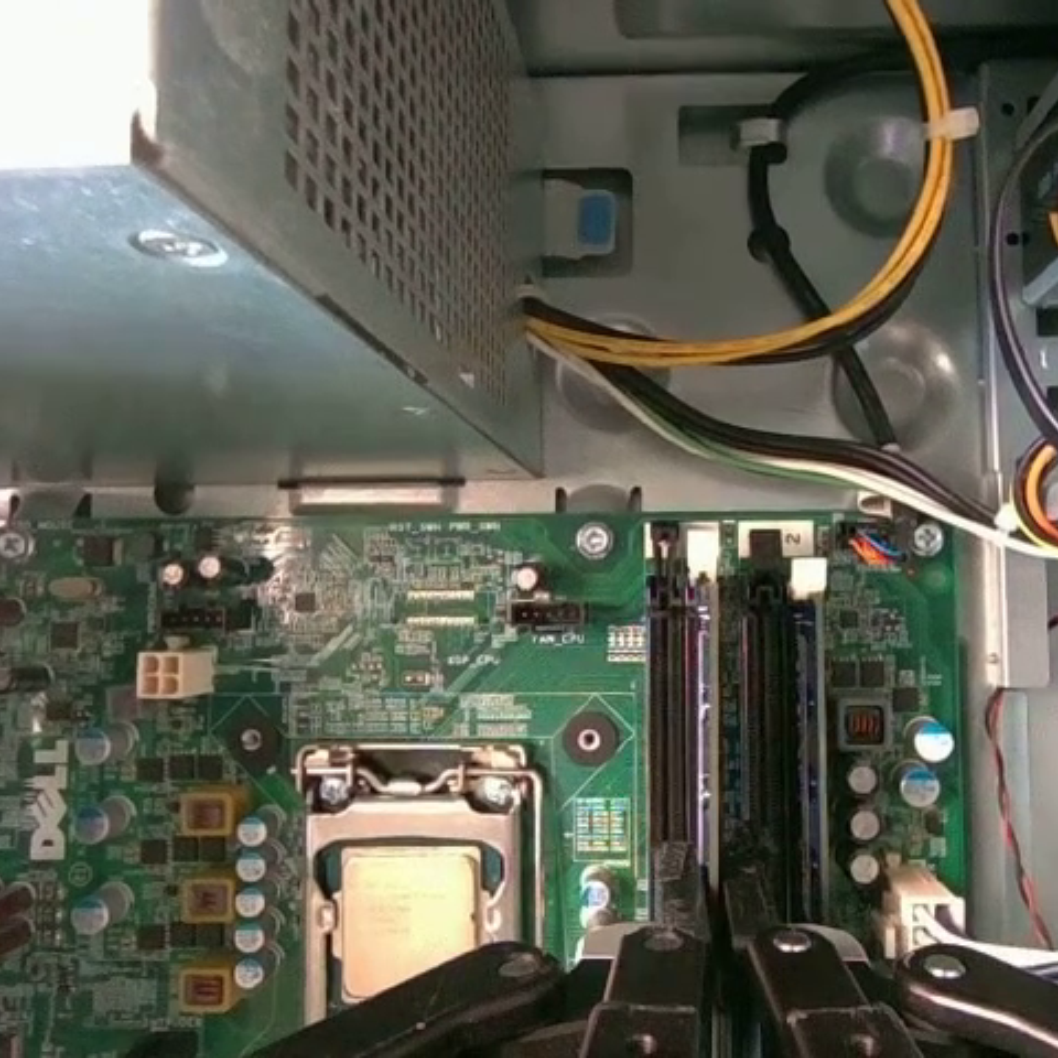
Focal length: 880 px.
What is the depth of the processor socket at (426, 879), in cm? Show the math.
Real size ≈ 5.0 cm
Opposite edges: (304, 884), (540, 875)
Apparent size = √((540 - 304)² + (884 - 875)²) = 236 px
Depth = focal length × real size / apparent size = 880 × 5.0 / 236 = 18.6 cm
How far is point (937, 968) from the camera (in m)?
0.105
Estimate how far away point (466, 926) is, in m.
0.183
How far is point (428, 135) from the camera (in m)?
0.116
